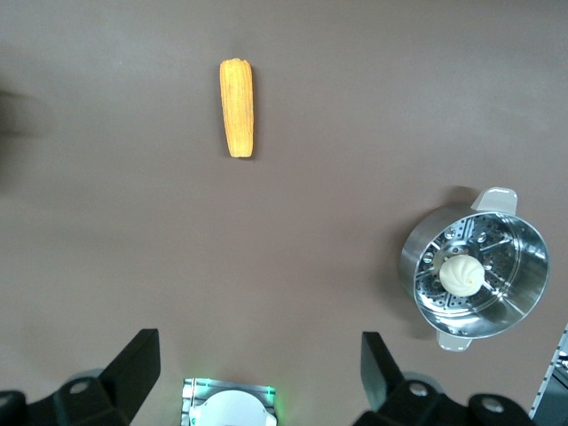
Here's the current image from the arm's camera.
> From this photo, how wide is the corn @ (235, 73)? Roughly is fine. Tell me briefly.
In reality, the corn @ (235, 73) is 5 cm wide.
> Let me know the length of the corn @ (235, 73). Roughly is fine. Tell me briefly.
The actual length of the corn @ (235, 73) is close to 15 cm.
> How far is the corn @ (235, 73) from me, looking through this camera? Roughly is fine. Tell me briefly.
The corn @ (235, 73) lies at roughly 53 cm from the camera.
> Where along the depth axis is the perforated steel steamer basket @ (485, 231), counting from the camera? Roughly is fine. Tell me briefly.
The perforated steel steamer basket @ (485, 231) appears at a camera distance of 65 cm.
